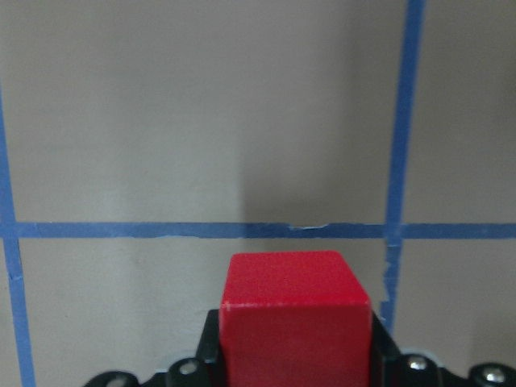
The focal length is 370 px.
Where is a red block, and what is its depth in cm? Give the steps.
Position in the image: (296, 314)
Endpoints: (219, 319), (371, 319)
Span in the image = 371 - 219 = 152 px
Actual span ≈ 5.1 cm
Depth = focal length · actual span / span in the image = 370 · 5.1 / 152 = 12.4 cm
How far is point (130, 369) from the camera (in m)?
0.269
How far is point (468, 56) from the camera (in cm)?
22.3
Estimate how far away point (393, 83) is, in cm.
22.7
